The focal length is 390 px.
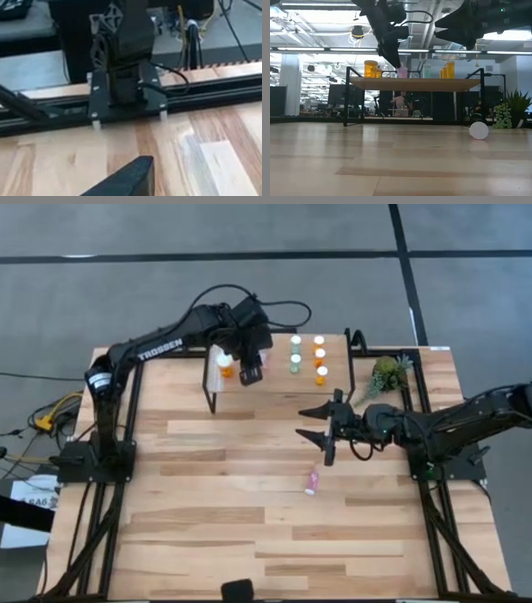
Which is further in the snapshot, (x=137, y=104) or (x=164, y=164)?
(x=137, y=104)

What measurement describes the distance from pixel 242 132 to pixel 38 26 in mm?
644

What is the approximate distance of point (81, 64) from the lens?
40.15 inches

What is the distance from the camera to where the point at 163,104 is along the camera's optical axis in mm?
624

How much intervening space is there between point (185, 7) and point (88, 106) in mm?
512

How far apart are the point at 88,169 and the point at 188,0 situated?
0.65 meters

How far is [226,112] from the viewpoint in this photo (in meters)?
0.62

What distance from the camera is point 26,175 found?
0.54 m

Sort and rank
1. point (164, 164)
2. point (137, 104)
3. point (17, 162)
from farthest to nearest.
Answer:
1. point (137, 104)
2. point (17, 162)
3. point (164, 164)

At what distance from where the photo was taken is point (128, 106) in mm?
634

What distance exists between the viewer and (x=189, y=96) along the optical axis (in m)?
0.65

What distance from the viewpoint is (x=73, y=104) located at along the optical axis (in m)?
0.68

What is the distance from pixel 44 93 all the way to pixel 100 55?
19.5 cm

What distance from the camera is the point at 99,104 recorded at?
0.65 metres

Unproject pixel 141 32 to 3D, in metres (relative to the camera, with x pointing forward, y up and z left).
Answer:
(0.578, 0.097, -0.017)

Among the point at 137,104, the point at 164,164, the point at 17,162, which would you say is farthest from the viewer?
the point at 137,104

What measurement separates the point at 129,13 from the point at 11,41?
510mm

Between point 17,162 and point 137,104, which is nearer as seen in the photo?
point 17,162

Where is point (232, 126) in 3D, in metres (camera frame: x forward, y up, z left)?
(0.579, -0.044, -0.158)

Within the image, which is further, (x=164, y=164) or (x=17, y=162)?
(x=17, y=162)

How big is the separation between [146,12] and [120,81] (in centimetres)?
12.0

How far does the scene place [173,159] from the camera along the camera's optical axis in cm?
52.0

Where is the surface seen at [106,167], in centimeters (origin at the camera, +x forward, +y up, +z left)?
(52.9, -9.3, 3.0)
